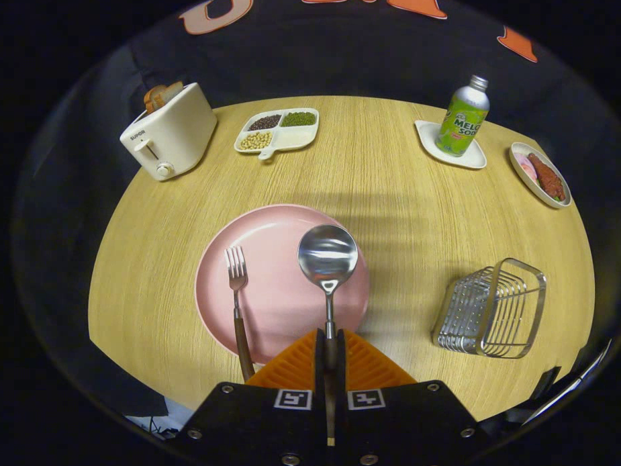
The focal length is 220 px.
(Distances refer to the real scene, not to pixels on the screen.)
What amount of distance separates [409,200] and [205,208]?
1.036ft

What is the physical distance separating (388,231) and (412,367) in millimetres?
198

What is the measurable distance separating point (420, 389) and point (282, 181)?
333mm

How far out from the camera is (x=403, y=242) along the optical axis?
0.259m

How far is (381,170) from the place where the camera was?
319mm

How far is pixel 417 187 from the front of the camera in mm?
295

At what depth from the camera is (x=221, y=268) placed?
0.264m

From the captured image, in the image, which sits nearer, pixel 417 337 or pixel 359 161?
pixel 417 337

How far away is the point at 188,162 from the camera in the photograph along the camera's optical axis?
35.7 cm

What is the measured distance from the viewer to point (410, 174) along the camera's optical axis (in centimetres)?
30.8

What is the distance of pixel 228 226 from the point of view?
26.9cm

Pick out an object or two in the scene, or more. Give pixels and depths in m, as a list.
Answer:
- round pale wood-grain counter (366, 174): 0.319 m
- polished steel spoon (327, 261): 0.152 m
- round pink plate (272, 288): 0.250 m

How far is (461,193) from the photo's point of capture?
0.279 meters

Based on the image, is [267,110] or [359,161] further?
[267,110]

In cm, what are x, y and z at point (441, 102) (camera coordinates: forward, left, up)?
(45.1, -37.0, 45.6)

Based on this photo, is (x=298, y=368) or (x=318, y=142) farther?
(x=318, y=142)

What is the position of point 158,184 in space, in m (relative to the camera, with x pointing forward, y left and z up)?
(0.389, 0.336, 0.126)

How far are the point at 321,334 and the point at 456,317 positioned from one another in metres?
0.142
